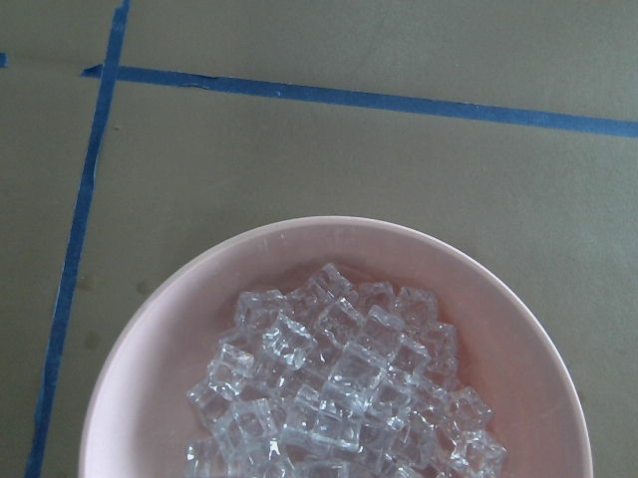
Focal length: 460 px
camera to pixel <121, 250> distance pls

29.4 centimeters

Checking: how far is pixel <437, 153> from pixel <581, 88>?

10.4 centimeters

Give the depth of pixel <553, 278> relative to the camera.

28.6 centimeters

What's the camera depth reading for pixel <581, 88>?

29.8 centimeters

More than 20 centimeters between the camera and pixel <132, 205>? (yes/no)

yes

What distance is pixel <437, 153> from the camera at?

29.6 centimeters

